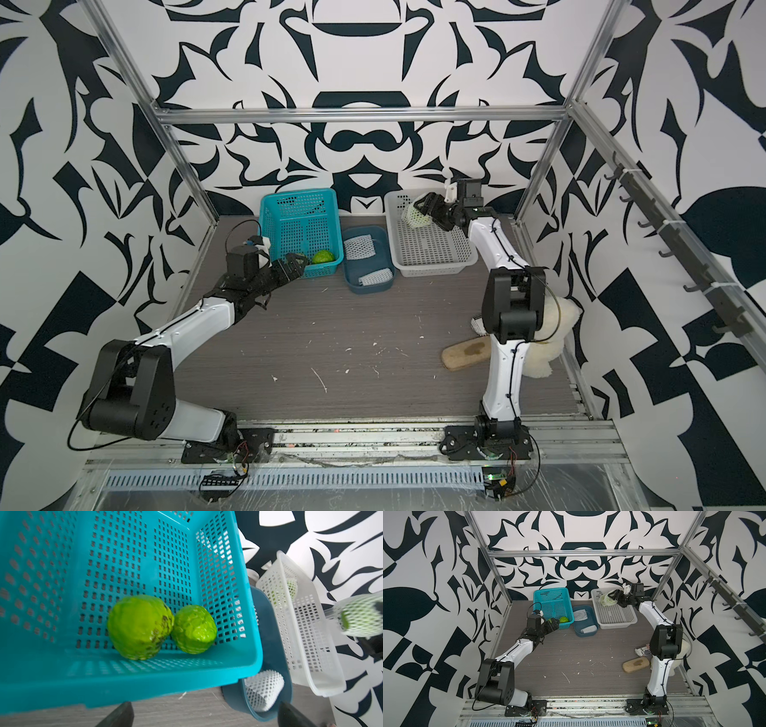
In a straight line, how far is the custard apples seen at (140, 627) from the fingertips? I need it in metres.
0.100
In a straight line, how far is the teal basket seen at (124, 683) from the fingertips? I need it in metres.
0.056
